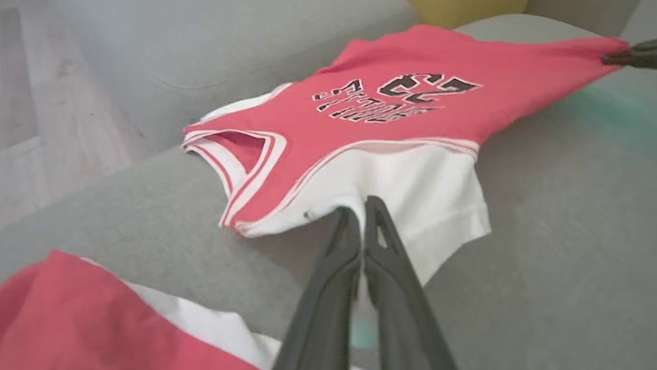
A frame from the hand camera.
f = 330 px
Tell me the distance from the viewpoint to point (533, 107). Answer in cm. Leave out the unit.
25.5

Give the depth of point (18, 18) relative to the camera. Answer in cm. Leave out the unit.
147.1

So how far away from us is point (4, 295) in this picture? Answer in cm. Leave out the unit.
18.8

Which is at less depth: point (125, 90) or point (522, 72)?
point (522, 72)

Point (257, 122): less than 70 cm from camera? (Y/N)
Y

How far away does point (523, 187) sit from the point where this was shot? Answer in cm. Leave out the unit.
26.3

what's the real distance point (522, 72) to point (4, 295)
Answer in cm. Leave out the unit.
44.4

